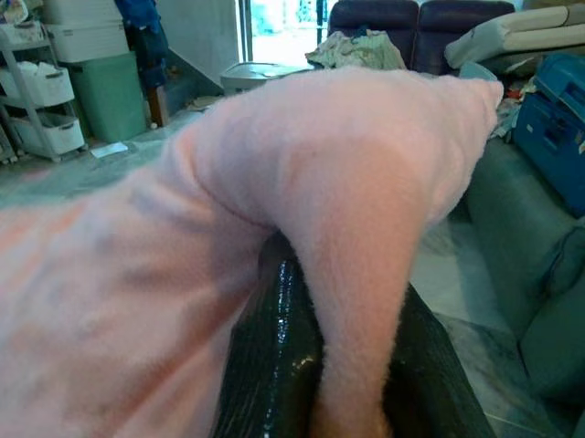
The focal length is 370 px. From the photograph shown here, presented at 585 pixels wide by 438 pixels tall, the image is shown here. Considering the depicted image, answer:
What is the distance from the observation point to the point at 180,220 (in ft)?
0.342

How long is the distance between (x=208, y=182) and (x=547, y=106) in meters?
1.351

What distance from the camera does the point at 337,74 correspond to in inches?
3.54

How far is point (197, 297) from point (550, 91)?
4.517ft

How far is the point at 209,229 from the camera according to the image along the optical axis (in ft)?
0.338

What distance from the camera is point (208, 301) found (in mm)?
102

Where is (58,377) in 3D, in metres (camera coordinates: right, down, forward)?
(-0.061, 0.042, 0.096)

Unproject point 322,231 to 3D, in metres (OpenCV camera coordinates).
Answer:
(0.005, 0.003, 0.062)

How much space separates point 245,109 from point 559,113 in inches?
49.73

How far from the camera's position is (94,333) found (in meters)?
0.099

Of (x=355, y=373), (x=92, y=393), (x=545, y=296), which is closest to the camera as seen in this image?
(x=355, y=373)

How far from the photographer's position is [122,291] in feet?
0.336

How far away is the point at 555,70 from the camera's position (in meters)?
1.129

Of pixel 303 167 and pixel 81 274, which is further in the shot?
pixel 81 274

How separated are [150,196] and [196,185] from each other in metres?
0.016

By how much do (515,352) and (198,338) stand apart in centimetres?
130.6

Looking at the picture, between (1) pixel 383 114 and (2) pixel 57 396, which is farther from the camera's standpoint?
(2) pixel 57 396

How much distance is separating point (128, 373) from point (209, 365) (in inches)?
0.79

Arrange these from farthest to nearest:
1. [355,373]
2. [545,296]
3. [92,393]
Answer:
[545,296]
[92,393]
[355,373]

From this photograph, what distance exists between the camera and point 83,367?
0.096 meters

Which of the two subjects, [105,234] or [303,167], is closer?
[303,167]

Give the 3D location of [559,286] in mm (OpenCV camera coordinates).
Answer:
(650, 174, 907)

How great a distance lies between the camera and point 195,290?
10.2cm
